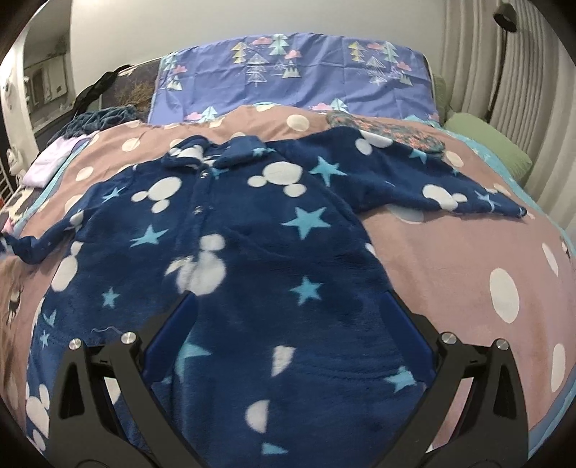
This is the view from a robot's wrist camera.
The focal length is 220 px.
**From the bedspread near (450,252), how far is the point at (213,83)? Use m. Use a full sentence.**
distance from the bedspread near (450,252) to the point at (213,83) is roughly 1.114 meters

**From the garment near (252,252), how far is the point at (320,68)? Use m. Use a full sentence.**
distance from the garment near (252,252) to the point at (320,68) is roughly 1.015 meters

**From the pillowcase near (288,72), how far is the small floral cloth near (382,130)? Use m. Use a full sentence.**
distance from the pillowcase near (288,72) to the small floral cloth near (382,130) is roughly 0.748 meters

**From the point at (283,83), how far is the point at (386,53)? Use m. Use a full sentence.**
distance from the point at (283,83) to the point at (386,53) is roughly 0.592 meters

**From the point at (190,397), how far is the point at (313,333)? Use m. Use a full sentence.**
distance from the point at (190,397) to the point at (313,333) is roughly 0.104 meters

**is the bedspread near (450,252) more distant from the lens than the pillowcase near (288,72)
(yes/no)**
no

